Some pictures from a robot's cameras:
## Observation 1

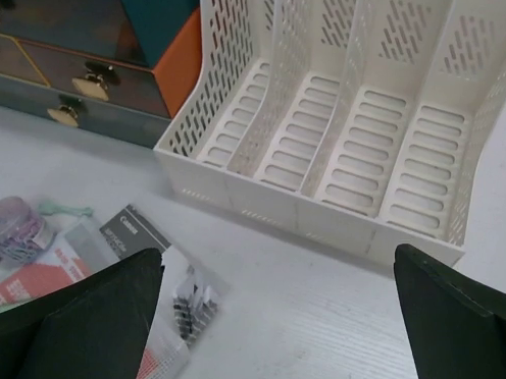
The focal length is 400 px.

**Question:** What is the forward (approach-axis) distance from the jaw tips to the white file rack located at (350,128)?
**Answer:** 13.3in.

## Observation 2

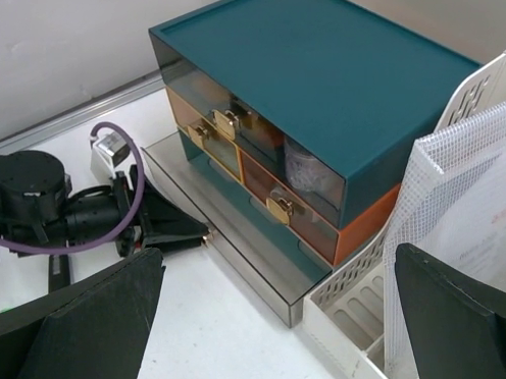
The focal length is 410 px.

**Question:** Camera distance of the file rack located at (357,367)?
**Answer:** 16.1in.

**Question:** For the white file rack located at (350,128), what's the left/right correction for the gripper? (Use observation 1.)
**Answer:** Right by 3.3in.

